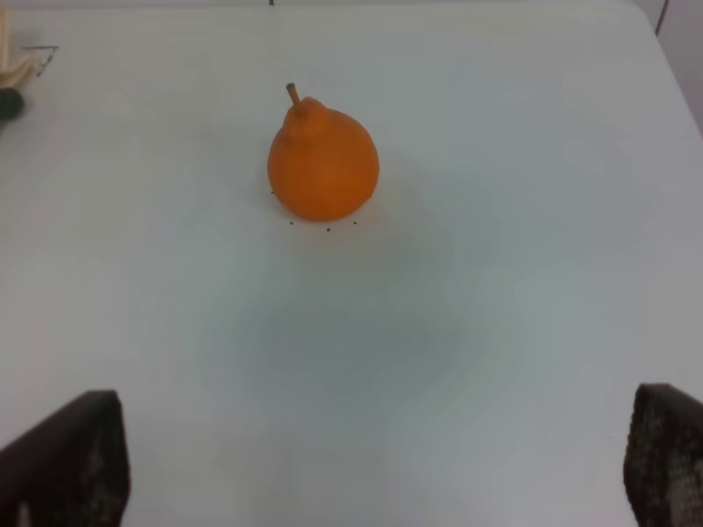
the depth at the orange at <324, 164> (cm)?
Looks like 44.0 centimeters.

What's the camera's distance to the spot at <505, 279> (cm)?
It's 44.7 centimeters away.

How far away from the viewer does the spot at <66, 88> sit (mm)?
I'd estimate 584 millimeters.

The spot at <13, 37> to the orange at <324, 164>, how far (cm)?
roughly 39.1 centimeters

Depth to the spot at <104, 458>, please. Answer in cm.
Its depth is about 11.9 centimeters.

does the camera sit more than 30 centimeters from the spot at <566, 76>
Yes.

